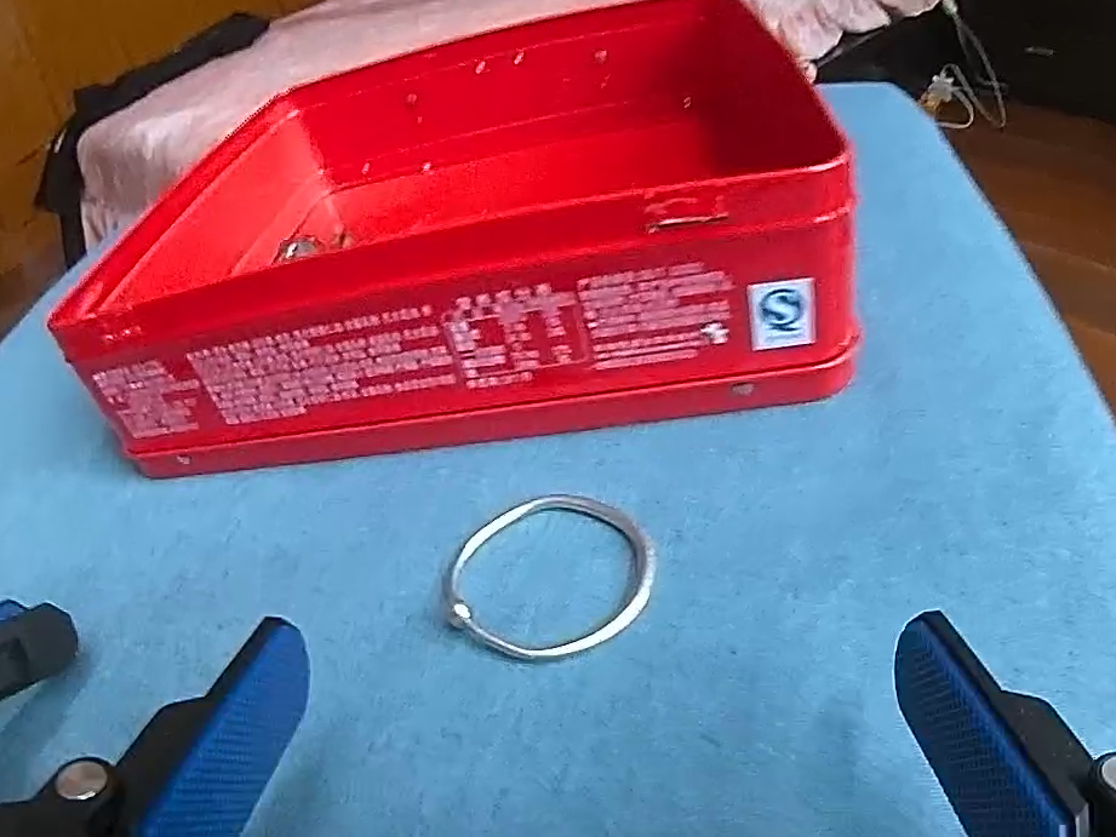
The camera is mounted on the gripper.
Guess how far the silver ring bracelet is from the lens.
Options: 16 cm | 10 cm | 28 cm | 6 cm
16 cm

